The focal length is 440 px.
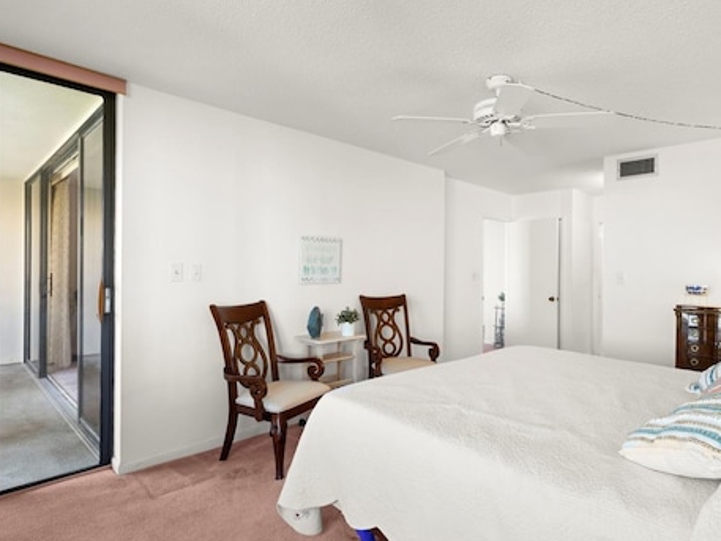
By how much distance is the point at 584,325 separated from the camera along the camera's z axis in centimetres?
546

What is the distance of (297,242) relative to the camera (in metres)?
3.68

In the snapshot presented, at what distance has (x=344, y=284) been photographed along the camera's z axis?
13.1 ft

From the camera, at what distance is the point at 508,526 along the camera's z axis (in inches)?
46.7

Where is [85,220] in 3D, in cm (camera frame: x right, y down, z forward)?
(-178, -33, 311)

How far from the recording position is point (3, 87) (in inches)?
105

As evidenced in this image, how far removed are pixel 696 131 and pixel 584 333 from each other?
2923mm

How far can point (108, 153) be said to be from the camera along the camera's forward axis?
2.95 meters

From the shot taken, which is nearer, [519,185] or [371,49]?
[371,49]

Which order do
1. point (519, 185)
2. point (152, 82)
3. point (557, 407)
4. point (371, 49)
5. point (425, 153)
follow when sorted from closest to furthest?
point (557, 407)
point (371, 49)
point (152, 82)
point (425, 153)
point (519, 185)

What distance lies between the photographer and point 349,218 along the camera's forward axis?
4.04m

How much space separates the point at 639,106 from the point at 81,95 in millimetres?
3650

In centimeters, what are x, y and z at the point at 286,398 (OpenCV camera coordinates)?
(-46, 82, 286)

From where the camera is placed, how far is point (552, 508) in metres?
1.11

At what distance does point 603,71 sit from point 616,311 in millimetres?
2584

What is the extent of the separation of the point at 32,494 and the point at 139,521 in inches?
30.4

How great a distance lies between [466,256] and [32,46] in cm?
423

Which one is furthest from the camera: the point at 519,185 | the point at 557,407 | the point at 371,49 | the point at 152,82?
the point at 519,185

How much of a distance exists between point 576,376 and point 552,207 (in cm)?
398

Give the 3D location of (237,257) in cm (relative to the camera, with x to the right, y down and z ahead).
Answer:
(-89, -9, 337)

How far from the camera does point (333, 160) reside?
154 inches

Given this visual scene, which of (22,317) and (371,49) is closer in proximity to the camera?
(371,49)

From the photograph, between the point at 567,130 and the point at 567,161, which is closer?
the point at 567,130
